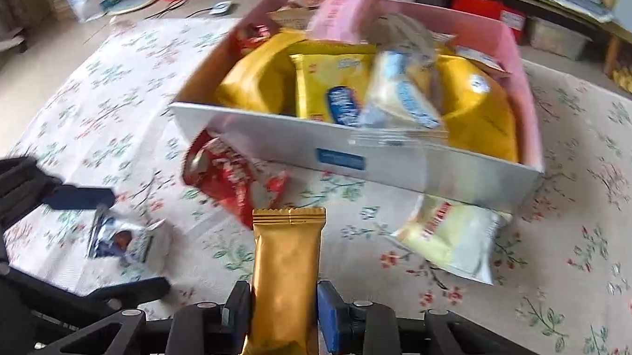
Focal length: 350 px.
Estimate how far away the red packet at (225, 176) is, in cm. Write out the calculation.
Real span ~ 6.6 cm
Endpoints: (186, 155), (275, 204)
Apparent span = sqrt((275 - 186)**2 + (204 - 155)**2) = 102 px
Depth = focal length * real span / apparent span = 350 * 6.6 / 102 = 22.6 cm
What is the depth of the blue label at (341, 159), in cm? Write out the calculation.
Real span ~ 3.2 cm
Endpoints: (316, 155), (365, 163)
Apparent span = sqrt((365 - 316)**2 + (163 - 155)**2) = 50 px
Depth = focal length * real span / apparent span = 350 * 3.2 / 50 = 22.4 cm
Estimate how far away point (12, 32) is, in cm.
141.0
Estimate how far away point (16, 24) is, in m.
1.482
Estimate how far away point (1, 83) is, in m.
1.216
